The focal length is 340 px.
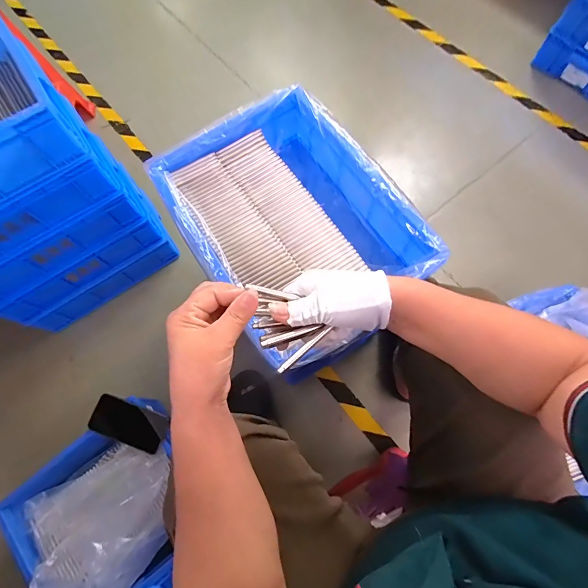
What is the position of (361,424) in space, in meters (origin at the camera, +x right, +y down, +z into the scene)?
(0.159, 0.308, 0.802)

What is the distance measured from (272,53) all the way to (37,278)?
1.316 meters

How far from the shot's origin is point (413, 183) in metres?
1.015

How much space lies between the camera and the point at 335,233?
550 millimetres

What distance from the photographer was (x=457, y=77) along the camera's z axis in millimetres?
1056

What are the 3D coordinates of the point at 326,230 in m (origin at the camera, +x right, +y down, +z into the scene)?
(0.054, -0.105, 0.560)

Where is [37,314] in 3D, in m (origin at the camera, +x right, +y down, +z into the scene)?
(-0.617, 0.050, 0.810)

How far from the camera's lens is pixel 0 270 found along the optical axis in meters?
0.665

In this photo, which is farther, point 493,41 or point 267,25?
point 267,25

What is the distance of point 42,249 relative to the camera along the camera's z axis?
683mm

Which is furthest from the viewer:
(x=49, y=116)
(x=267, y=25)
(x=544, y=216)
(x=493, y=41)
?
(x=267, y=25)

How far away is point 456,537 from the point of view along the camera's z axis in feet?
0.828

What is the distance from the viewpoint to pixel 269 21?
1.406 m

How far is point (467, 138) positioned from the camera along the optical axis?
1.058 m

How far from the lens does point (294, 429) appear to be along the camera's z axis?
2.581ft

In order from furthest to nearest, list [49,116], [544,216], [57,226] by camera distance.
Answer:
[544,216] → [57,226] → [49,116]

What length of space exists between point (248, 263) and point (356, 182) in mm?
235

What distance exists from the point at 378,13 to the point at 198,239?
4.026 feet

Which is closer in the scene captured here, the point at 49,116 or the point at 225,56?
the point at 49,116

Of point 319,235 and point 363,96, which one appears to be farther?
point 363,96

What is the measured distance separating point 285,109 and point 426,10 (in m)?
1.053

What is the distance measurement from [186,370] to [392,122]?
1.117 meters

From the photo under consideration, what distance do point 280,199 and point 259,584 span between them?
506 millimetres
